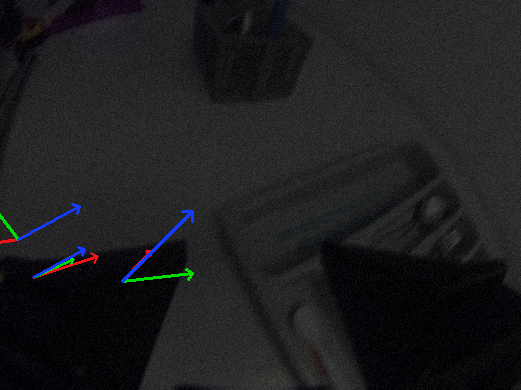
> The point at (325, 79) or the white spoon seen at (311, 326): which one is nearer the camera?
The white spoon seen at (311, 326)
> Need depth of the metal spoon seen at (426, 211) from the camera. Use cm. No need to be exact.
33 cm
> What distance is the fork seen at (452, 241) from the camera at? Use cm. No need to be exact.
31 cm
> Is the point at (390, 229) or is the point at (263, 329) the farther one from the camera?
The point at (390, 229)
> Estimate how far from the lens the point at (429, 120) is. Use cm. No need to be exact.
52 cm
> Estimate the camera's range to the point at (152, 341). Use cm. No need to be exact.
8 cm
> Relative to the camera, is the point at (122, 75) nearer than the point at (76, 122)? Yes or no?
No
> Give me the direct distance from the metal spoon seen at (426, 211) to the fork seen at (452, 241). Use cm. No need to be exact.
7 cm
